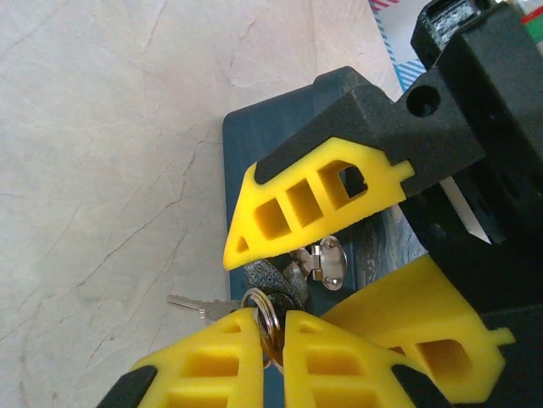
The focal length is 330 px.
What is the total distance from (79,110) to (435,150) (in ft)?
0.429

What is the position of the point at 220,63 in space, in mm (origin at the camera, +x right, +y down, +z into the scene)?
(-28, -84, 196)

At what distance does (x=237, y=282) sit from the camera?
179mm

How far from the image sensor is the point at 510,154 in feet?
0.205

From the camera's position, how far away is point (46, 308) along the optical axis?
0.118 metres

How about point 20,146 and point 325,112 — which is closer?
point 325,112

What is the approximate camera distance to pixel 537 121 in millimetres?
54

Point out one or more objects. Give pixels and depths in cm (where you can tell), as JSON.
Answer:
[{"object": "key ring", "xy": [265, 308]}, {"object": "padlock", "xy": [273, 277], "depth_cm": 9.4}]

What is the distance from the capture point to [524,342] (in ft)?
0.197

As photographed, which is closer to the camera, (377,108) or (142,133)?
(377,108)

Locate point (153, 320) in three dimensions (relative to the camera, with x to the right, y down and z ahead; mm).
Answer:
(-51, 52, 150)

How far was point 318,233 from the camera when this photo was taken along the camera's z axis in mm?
81

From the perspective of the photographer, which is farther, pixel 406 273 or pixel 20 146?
pixel 20 146

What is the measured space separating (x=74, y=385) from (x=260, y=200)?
4.11 inches

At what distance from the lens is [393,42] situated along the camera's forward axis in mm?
479

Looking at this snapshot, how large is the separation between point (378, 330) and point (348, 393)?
0.025 metres

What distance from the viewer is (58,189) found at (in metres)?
0.125

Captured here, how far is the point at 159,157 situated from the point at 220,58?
0.256ft
